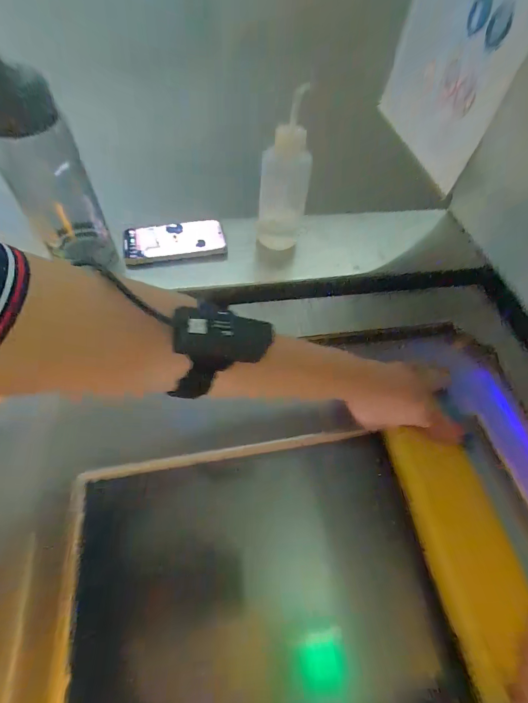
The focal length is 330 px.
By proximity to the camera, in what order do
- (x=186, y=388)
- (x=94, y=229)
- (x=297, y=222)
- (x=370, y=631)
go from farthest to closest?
(x=297, y=222)
(x=94, y=229)
(x=370, y=631)
(x=186, y=388)

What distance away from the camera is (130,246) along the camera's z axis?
0.529m

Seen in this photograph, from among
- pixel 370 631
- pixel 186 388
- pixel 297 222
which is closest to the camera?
pixel 186 388

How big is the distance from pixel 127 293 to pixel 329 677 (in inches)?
19.69

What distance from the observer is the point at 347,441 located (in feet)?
1.438

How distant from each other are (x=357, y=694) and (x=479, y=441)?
33.0cm

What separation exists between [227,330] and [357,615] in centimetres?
41.6

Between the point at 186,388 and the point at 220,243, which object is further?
the point at 220,243

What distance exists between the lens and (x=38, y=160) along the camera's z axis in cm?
35.8

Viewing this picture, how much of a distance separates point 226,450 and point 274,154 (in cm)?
40.4

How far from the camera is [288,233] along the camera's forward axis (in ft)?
1.824

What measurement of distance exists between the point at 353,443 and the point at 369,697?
27.5 centimetres

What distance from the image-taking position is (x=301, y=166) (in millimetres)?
493

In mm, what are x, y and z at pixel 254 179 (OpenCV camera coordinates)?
(-15, -266, 515)

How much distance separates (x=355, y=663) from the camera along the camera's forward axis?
0.395m

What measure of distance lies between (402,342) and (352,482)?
0.750 ft

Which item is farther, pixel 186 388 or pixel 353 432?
pixel 353 432

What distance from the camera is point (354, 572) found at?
1.422ft

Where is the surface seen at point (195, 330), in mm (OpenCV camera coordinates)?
(-47, -15, 228)

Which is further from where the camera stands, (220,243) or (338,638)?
(220,243)

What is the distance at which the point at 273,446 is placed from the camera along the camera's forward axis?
426 mm

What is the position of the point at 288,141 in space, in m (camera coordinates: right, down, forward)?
(0.033, -0.283, 0.446)

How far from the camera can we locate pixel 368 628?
15.92 inches
